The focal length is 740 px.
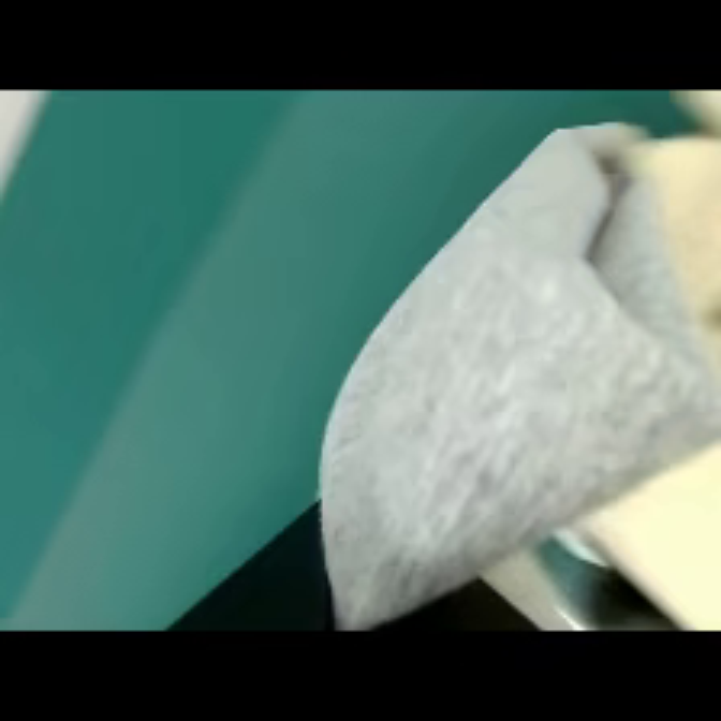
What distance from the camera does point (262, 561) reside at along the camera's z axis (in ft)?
0.420

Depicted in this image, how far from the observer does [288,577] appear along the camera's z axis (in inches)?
4.78

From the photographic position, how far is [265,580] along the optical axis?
120mm

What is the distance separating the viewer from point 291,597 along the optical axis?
114 millimetres

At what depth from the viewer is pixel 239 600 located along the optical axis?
0.115 m

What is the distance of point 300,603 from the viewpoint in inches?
4.49
